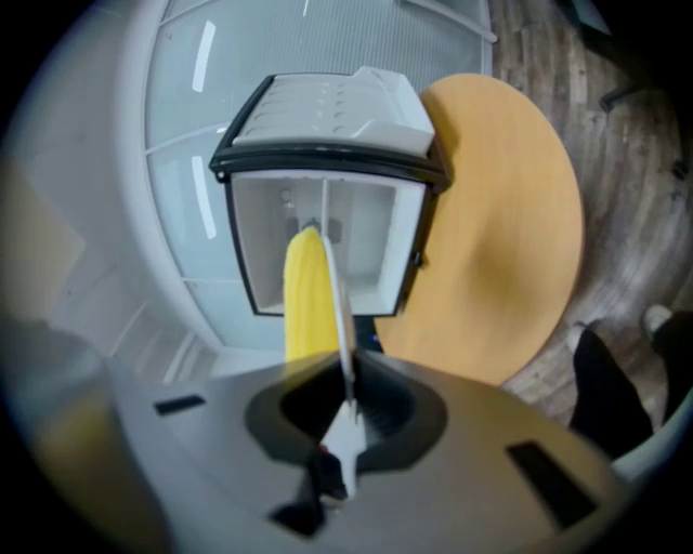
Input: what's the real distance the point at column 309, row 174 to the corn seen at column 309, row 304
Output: 278 mm
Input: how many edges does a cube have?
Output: A cube has 12 edges.
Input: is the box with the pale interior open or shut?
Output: open
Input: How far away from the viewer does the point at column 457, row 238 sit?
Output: 282 mm
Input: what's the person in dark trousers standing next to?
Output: They are standing next to a rounded wooden table.
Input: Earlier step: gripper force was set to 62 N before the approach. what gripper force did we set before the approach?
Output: The gripper force was set to 62 N.
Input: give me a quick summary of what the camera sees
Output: A gripper with a long yellow object in front of it faces an open box with a white interior, with a wooden table, glass panels and someone's legs around it.
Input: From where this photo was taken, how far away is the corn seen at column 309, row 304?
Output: 122 mm
